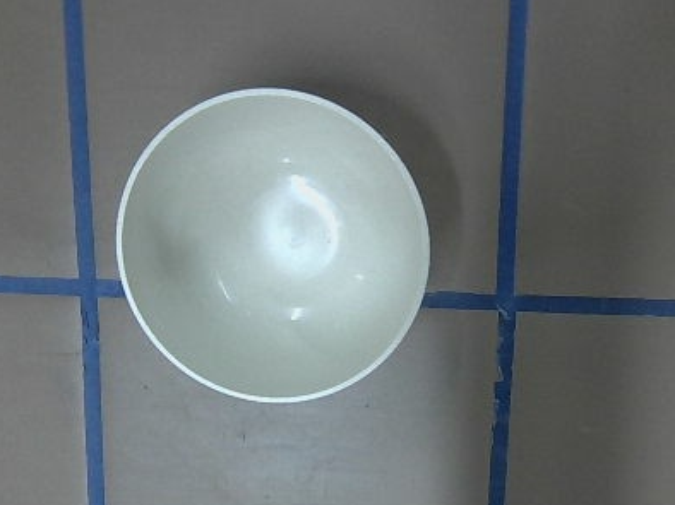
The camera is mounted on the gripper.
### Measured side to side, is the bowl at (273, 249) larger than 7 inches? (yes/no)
no

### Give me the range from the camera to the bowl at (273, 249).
45.0 centimeters

